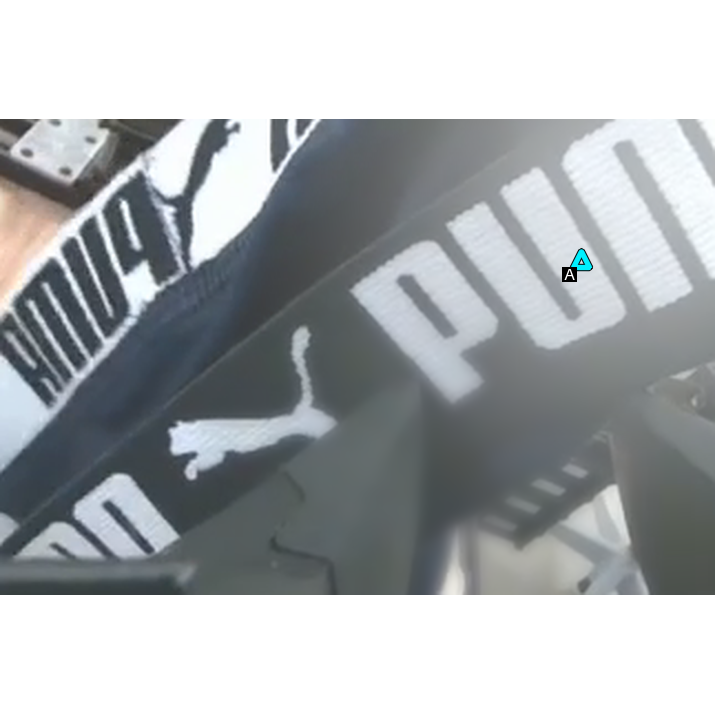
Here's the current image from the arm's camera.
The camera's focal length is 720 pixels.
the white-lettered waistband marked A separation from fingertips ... 27 millimetres
